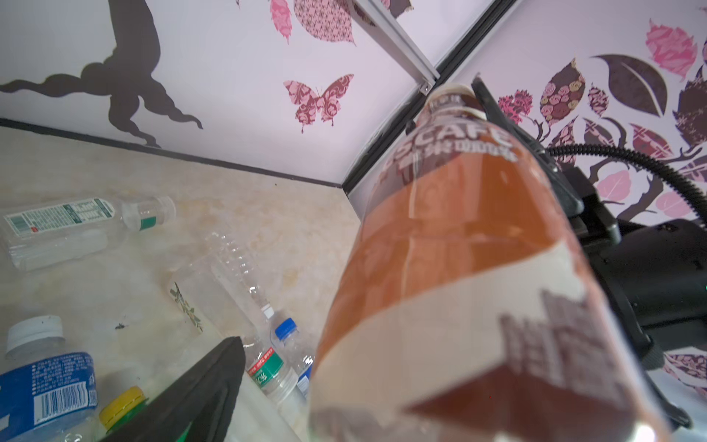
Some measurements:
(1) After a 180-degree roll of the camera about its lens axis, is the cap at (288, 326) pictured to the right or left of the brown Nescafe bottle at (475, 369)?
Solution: right
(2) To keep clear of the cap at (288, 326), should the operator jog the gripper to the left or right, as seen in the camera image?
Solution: right
